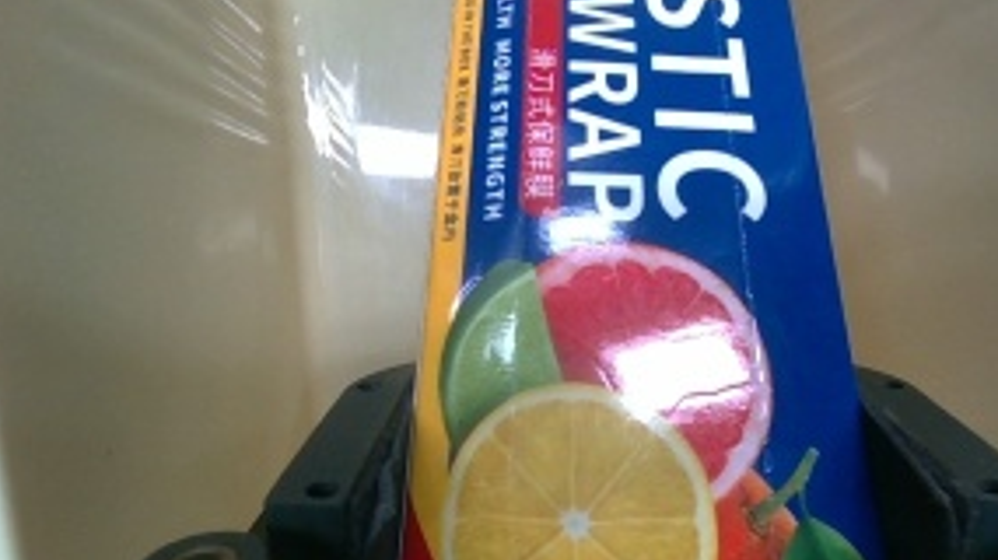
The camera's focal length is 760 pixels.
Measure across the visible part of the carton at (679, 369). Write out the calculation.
Actual size ≈ 5.1 cm
Edge pixels: (421, 369), (849, 369)
Size in the image = 849 − 421 = 428 px
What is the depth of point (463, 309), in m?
0.09
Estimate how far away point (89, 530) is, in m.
0.11
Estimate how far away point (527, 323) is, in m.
0.09
